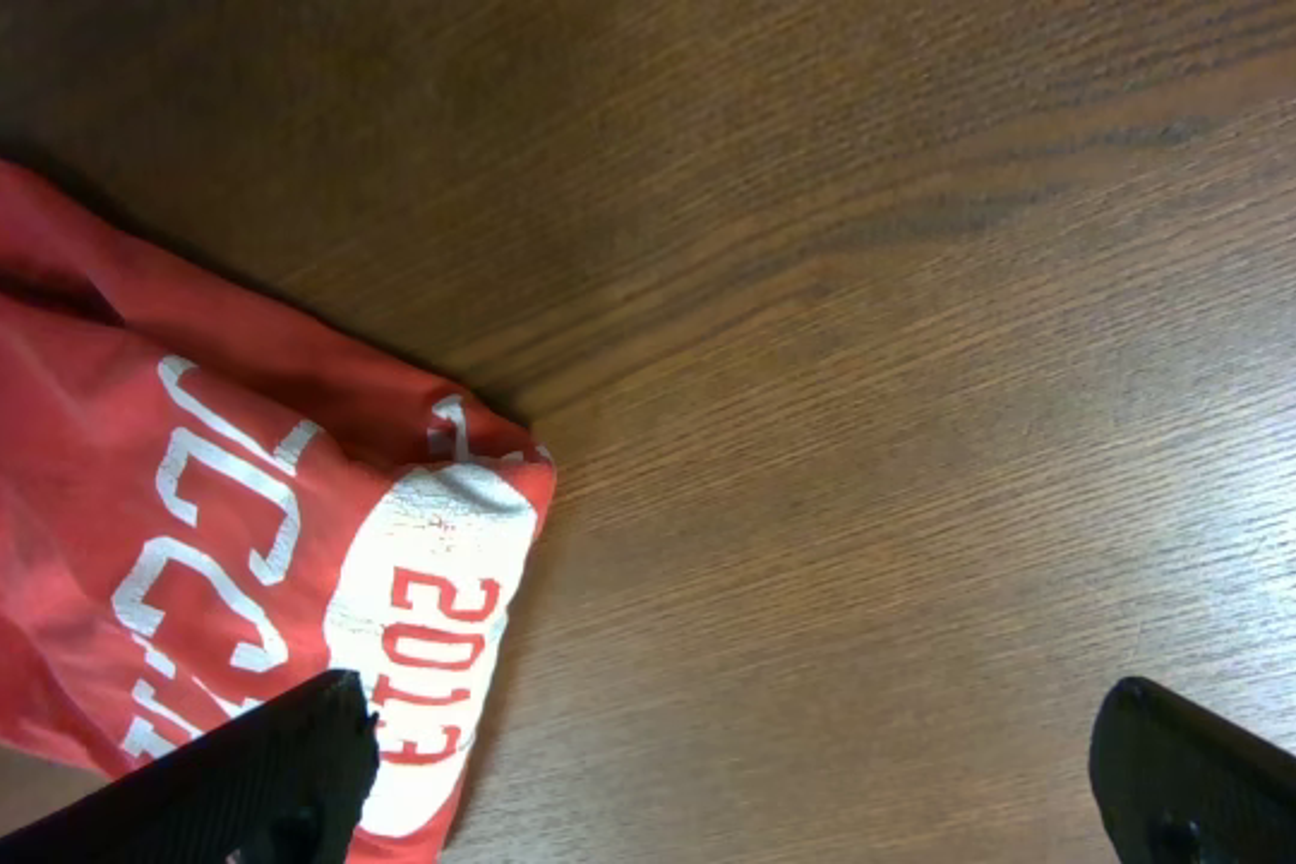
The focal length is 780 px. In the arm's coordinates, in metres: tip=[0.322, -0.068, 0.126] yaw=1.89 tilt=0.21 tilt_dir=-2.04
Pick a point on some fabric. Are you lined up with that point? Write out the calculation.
Fabric: pixel (262, 500)
Where the gripper would land: (806, 422)
Gap right in the picture ≈ -0.146 m
Gap up in the picture ≈ -0.018 m
Picture right, in the arm's axes = (cos(yaw), sin(yaw)) = (cos(1.89), sin(1.89)) = (-0.314, 0.949)
Picture up, in the arm's axes = (-sin(yaw), cos(yaw)) = (-0.949, -0.314)
Move = gap right × picture right + gap up × picture up = -0.146 × (-0.314, 0.949) + (-0.018) × (-0.949, -0.314) = (0.063, -0.133) m
Goal = tip + move = (0.322, -0.068) + (0.063, -0.133) = (0.385, -0.201) m
Length of the move = √(0.063² + (-0.133)²) = 0.147 m
Lined up (within 0.02 m)? 0.147 ≥ 0.02, so no
